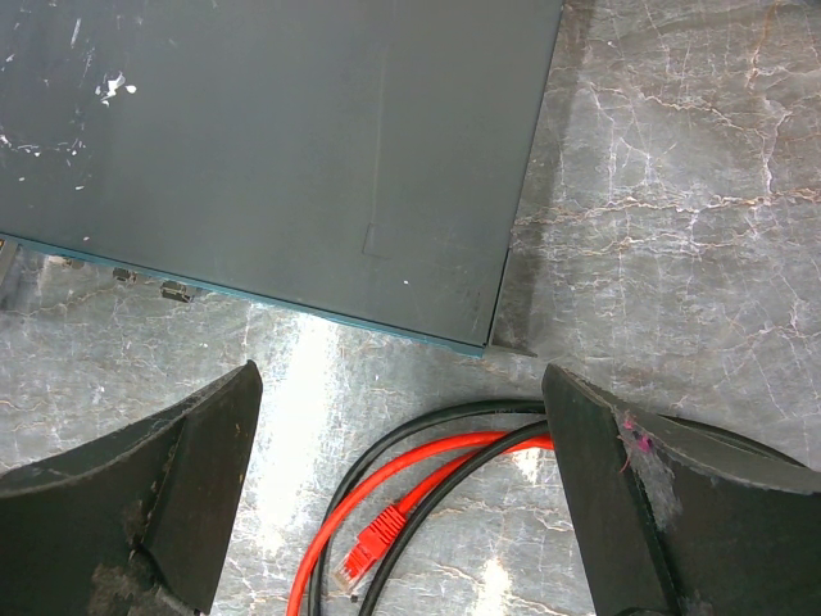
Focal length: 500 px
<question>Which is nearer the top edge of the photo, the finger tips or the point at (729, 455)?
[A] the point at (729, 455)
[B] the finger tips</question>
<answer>[B] the finger tips</answer>
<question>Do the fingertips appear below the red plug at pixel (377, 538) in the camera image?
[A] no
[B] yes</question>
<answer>[A] no</answer>
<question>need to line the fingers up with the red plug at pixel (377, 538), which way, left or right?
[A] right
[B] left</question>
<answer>[B] left</answer>
